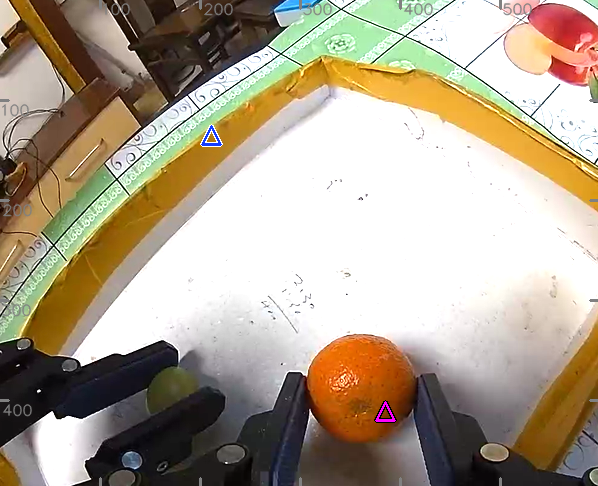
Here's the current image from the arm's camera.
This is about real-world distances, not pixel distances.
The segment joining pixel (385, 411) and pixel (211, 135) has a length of 14.7 centimeters.
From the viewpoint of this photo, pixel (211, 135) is 17.8 centimeters away.
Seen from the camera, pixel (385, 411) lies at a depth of 10.1 centimeters.
